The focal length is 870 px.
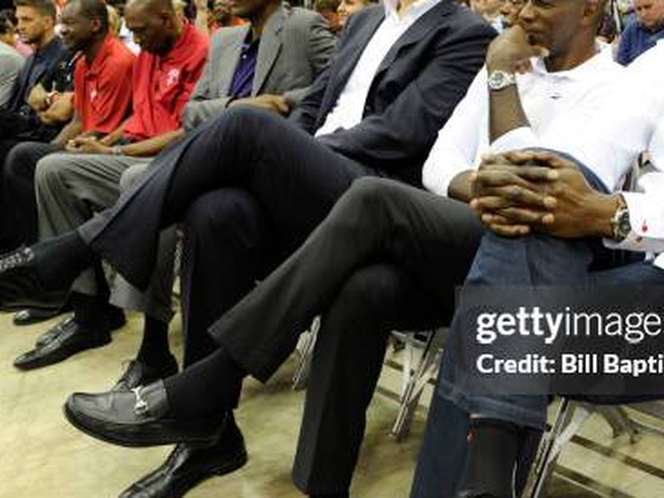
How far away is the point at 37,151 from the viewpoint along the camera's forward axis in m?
3.32

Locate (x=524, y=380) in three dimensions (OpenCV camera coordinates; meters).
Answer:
(0.31, 0.21, 1.42)

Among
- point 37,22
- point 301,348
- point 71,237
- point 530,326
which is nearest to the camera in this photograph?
point 530,326

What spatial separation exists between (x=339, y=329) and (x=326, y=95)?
3.54ft

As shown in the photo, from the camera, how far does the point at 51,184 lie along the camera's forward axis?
2958 mm

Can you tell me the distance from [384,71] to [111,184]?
112 cm

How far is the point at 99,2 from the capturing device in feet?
11.2

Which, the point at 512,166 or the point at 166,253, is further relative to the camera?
the point at 166,253

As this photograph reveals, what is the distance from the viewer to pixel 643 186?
5.86 ft

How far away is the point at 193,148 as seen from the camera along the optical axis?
6.51 ft

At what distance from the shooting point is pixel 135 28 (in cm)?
309

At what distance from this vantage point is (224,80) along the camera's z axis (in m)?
3.02

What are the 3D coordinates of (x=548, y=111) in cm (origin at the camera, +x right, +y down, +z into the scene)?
(50, -32, 197)

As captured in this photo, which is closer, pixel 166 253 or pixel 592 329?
pixel 592 329

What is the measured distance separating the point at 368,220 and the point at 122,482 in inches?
37.8

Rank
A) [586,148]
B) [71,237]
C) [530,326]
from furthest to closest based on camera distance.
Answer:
[71,237] → [586,148] → [530,326]

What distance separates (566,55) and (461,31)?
41 cm

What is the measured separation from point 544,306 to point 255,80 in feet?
5.73

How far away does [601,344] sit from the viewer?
1.52 m

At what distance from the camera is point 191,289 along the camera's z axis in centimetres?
198

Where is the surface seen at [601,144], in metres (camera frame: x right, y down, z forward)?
(0.54, -0.21, 1.73)

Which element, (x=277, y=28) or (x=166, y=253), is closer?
(x=166, y=253)

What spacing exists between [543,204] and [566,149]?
0.84 feet
